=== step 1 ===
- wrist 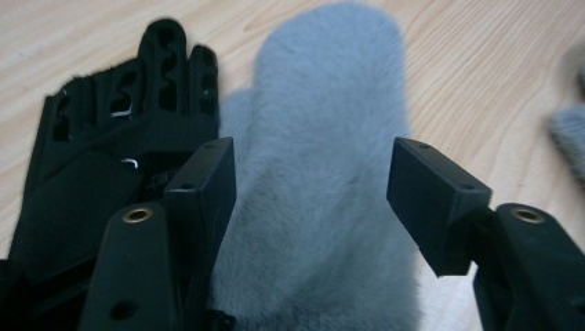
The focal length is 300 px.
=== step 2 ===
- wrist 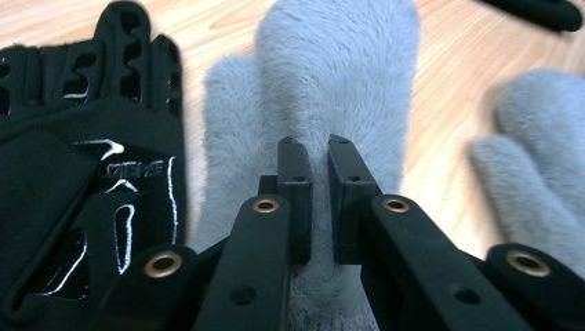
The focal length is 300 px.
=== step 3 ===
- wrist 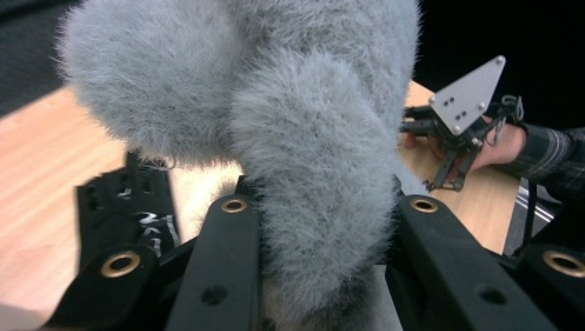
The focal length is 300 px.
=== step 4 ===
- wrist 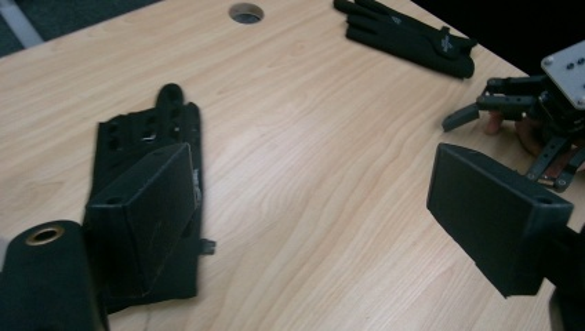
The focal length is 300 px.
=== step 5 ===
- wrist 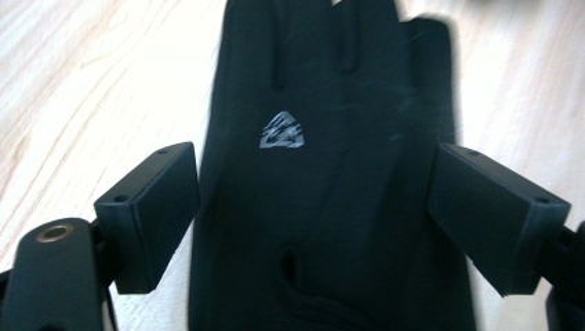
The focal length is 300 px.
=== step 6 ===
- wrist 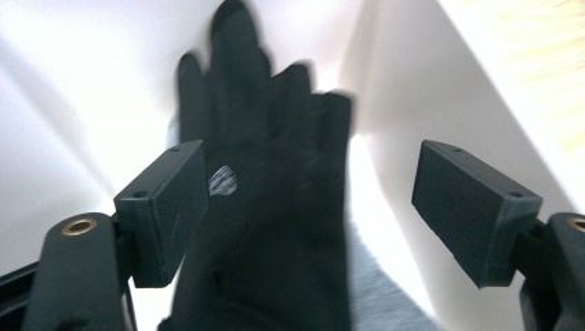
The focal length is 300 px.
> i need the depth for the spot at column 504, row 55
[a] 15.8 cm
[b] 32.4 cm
b
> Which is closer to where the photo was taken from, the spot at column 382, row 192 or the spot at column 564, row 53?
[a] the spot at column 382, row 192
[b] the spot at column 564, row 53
a
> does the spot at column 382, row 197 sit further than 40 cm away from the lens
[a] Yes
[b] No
b
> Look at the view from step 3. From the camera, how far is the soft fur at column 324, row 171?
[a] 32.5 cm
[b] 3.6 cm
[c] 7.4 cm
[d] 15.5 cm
c
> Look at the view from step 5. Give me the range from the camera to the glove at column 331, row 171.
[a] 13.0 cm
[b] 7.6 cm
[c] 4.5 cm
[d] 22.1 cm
a
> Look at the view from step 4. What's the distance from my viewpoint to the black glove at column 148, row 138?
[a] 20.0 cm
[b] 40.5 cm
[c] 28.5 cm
c
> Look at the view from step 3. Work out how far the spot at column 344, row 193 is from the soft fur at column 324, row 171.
0.7 cm.
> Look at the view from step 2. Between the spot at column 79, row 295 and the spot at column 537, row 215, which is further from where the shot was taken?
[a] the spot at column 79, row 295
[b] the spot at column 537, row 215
b
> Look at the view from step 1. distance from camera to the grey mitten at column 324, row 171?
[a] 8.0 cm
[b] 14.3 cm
b
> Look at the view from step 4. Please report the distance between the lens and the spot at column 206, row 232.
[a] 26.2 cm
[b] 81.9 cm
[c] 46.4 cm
a
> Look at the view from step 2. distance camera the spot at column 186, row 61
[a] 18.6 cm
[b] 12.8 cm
a
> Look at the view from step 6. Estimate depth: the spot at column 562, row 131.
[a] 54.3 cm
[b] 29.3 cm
b
